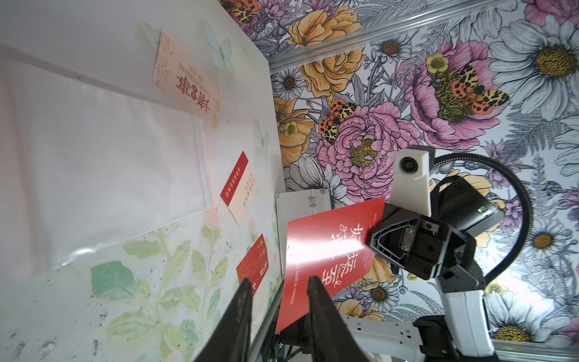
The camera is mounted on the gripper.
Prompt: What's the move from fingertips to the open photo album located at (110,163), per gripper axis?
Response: Left: 17.0 centimetres, up: 0.8 centimetres, forward: 12.0 centimetres.

